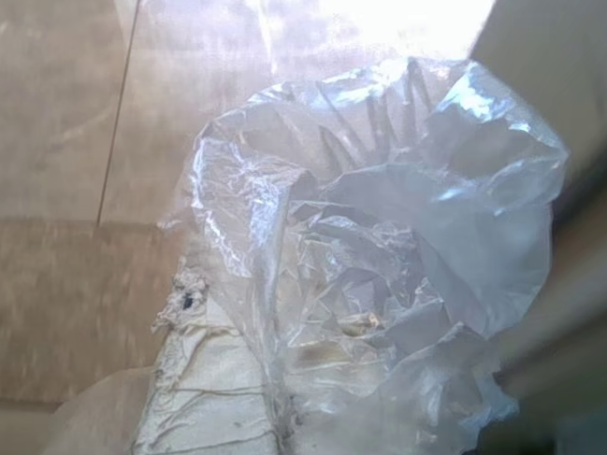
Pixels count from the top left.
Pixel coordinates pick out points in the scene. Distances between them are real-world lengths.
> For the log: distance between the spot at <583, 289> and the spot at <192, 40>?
approx. 30.3 inches
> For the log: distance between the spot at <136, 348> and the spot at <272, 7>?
approx. 23.5 inches
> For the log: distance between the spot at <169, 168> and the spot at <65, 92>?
approx. 8.6 inches
